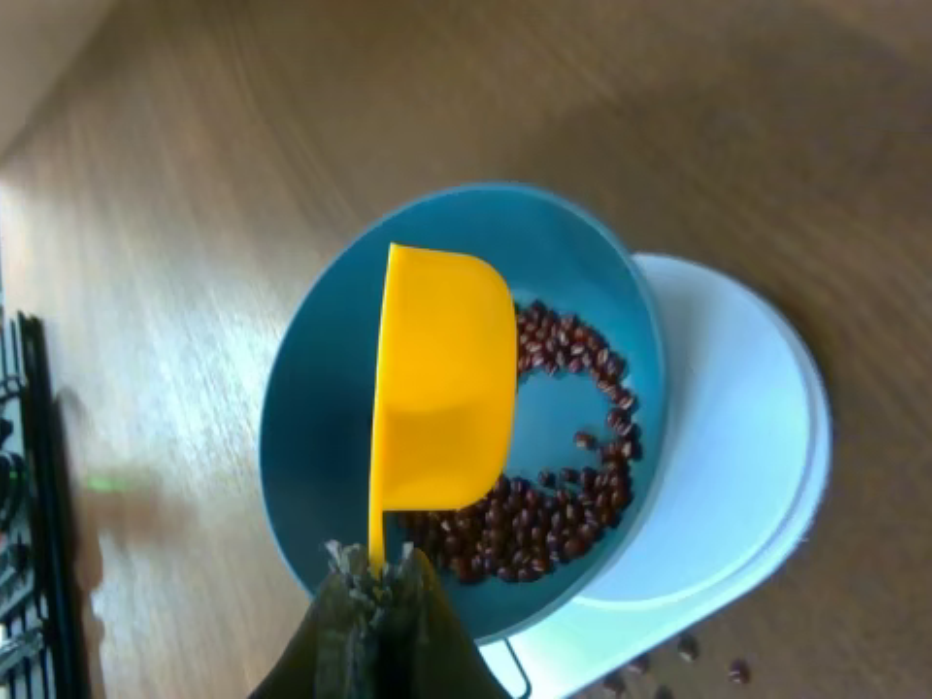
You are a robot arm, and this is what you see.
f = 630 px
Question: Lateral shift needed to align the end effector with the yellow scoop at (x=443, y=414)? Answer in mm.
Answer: 11 millimeters right

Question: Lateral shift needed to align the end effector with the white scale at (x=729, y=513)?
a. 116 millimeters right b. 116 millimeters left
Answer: a

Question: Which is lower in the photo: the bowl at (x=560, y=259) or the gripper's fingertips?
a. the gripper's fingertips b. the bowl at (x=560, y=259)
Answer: a

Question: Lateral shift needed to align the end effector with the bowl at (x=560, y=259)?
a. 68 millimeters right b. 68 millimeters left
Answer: a

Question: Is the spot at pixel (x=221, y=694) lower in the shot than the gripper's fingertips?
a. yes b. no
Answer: a

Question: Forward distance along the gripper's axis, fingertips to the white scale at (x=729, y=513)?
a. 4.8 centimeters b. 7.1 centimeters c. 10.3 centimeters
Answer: c

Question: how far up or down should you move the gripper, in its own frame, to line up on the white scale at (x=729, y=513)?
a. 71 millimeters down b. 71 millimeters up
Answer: a

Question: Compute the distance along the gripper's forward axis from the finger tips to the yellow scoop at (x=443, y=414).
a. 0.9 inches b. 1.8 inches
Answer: b

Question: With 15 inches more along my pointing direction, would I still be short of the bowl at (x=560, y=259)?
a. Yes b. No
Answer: b

